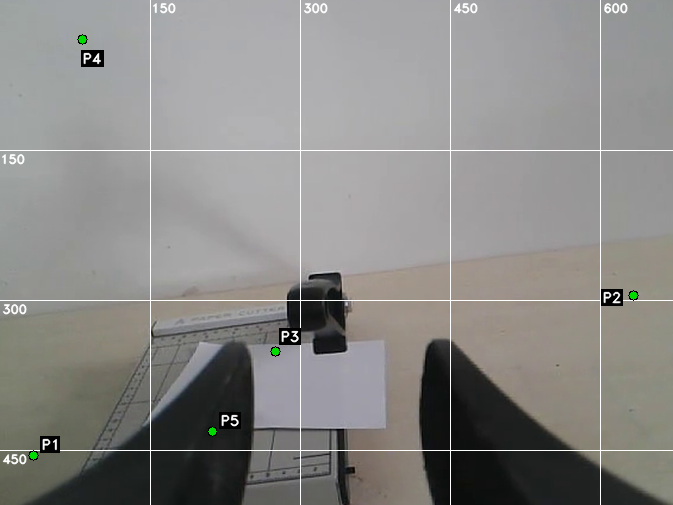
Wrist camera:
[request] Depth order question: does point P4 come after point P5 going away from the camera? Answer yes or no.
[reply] Yes
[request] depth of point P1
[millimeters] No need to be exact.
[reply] 495
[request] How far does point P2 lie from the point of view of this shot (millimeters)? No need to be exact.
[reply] 591
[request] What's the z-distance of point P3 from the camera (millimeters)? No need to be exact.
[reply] 518
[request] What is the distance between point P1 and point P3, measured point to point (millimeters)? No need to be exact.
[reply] 211
